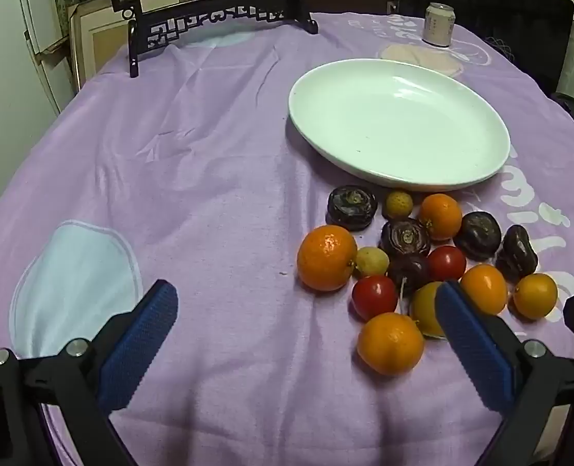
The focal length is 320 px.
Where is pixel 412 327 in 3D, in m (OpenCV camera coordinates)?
(0.072, 0.058, 0.171)

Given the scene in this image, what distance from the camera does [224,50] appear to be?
51.6cm

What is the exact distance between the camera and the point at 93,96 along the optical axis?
43.6cm

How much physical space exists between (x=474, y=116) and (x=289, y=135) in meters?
0.239

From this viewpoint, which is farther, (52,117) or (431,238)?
(52,117)

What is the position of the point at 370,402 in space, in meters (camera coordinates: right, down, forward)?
(0.049, 0.106, 0.170)

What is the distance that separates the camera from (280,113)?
36.1 cm

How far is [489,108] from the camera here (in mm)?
318

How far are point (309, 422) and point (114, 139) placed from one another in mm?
372

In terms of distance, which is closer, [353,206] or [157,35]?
[353,206]

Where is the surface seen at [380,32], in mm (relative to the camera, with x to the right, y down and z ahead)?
(204, -437, 573)

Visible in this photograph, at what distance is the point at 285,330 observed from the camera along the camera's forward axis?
8.10 inches

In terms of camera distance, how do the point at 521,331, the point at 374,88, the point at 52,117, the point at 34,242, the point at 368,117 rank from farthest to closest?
the point at 52,117
the point at 374,88
the point at 368,117
the point at 34,242
the point at 521,331

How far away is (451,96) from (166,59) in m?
0.503

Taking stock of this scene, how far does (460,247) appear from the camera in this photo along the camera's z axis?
24.0 cm

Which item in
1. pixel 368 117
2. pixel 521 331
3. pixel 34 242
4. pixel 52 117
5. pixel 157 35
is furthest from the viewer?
pixel 52 117

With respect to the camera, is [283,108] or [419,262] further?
[283,108]

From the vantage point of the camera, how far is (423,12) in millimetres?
977

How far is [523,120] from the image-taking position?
1.146 feet

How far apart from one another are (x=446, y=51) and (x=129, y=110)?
0.598 metres

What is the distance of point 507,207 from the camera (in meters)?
0.262

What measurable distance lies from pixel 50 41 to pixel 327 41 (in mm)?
1375

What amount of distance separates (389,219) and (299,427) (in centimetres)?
18.1
